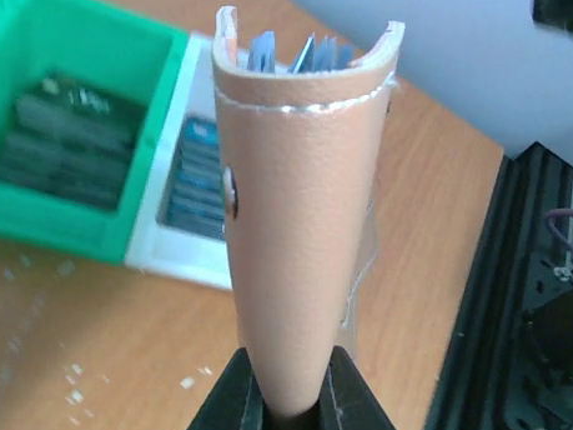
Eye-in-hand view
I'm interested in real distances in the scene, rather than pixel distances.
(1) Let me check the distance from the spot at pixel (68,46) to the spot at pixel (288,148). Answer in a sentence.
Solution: A string stretched from the spot at pixel (68,46) to the spot at pixel (288,148) would measure 15.1 inches.
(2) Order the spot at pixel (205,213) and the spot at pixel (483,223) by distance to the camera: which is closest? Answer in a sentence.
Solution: In the comparison between the spot at pixel (205,213) and the spot at pixel (483,223), the closer to the camera is the spot at pixel (205,213).
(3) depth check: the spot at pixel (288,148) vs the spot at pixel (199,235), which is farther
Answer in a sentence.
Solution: Looking at the spot at pixel (288,148) and the spot at pixel (199,235), the one further back is the spot at pixel (199,235).
